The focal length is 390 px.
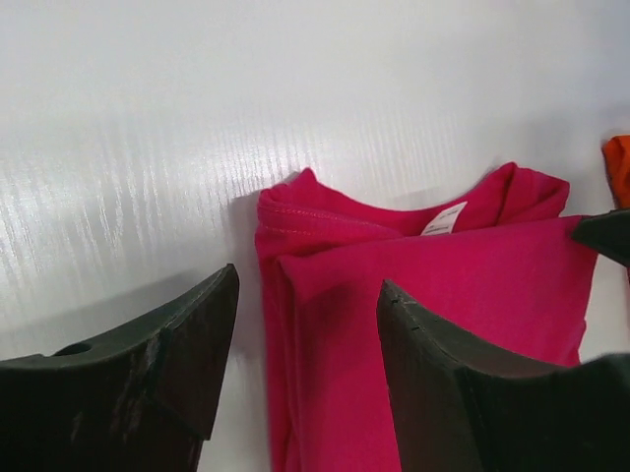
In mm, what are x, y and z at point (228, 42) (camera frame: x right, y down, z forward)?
(-39, -87, 168)

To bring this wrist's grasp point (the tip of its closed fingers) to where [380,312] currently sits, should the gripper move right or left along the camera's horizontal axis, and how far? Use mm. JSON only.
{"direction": "right", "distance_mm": 30}

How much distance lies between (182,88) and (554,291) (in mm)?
236

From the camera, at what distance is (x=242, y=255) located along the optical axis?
172mm

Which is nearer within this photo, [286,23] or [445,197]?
[286,23]

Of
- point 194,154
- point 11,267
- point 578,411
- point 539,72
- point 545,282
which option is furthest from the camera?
point 539,72

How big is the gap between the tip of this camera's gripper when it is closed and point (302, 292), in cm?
0.6

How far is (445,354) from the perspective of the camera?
78mm

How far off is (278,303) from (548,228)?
16.9 cm

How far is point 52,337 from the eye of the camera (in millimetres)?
138

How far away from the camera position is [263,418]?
0.178 m

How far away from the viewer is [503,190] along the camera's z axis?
0.821 ft

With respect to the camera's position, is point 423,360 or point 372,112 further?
point 372,112

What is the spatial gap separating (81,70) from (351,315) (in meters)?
0.141

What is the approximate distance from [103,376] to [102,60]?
0.128 metres

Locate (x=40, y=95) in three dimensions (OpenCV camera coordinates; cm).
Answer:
(-9.8, -5.1, 13.5)

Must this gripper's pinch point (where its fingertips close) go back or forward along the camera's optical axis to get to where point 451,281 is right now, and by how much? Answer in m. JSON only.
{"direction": "forward", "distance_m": 0.044}

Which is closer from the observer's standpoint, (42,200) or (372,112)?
(42,200)

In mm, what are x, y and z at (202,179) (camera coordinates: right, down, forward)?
(-49, -26, 163)

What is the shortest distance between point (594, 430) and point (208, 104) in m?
0.165

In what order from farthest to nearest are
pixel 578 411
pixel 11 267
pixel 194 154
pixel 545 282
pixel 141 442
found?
pixel 545 282 → pixel 194 154 → pixel 11 267 → pixel 141 442 → pixel 578 411

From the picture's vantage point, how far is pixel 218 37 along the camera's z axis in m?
0.165

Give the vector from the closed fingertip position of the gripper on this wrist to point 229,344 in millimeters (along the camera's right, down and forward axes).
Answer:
(-30, 24, 8)

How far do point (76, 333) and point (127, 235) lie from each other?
4.0cm

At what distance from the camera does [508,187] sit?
0.251 m

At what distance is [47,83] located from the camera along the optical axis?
0.446 feet

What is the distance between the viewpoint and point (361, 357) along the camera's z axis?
6.53 inches
